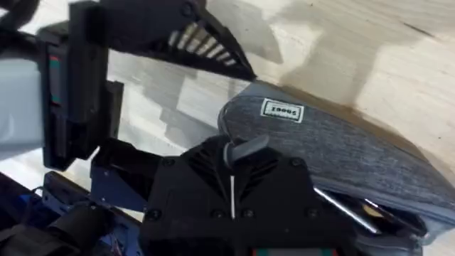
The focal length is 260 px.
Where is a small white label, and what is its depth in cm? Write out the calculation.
Pixel: (275, 109)
Endpoints: (261, 106), (303, 115)
Span in the image = √((303 − 261)² + (115 − 106)²) = 43 px
True span ≈ 3.7 cm
Distance = focal length × true span ÷ span in the image = 260 × 3.7 ÷ 43 = 22.4 cm
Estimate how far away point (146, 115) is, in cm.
33.6
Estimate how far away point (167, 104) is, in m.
0.32
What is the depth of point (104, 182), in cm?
20.9
